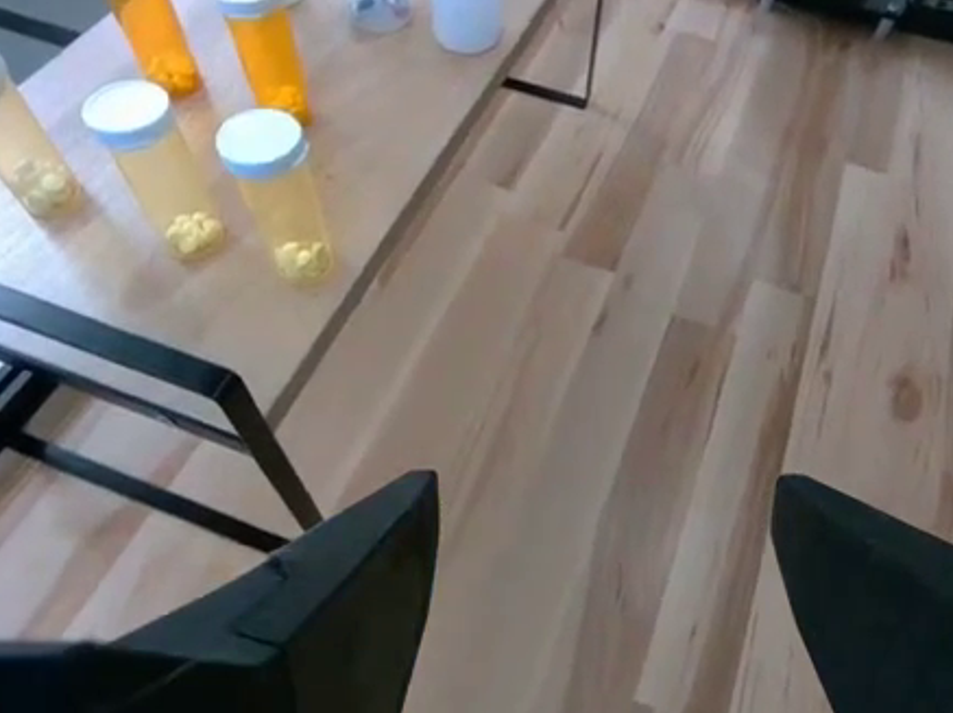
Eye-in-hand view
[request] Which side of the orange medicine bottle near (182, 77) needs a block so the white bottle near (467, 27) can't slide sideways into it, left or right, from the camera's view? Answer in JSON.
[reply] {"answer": "right"}
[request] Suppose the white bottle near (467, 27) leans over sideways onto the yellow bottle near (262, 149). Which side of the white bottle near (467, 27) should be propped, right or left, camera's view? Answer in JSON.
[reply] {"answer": "left"}
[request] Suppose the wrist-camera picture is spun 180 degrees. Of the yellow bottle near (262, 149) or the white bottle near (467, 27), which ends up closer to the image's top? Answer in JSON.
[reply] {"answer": "the yellow bottle"}
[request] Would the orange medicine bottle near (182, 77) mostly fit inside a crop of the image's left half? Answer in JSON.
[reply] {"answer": "yes"}
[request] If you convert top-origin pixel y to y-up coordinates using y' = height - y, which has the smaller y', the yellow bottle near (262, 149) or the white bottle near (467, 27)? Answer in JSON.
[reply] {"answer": "the yellow bottle"}
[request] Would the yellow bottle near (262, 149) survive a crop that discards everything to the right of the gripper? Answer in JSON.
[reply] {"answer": "yes"}
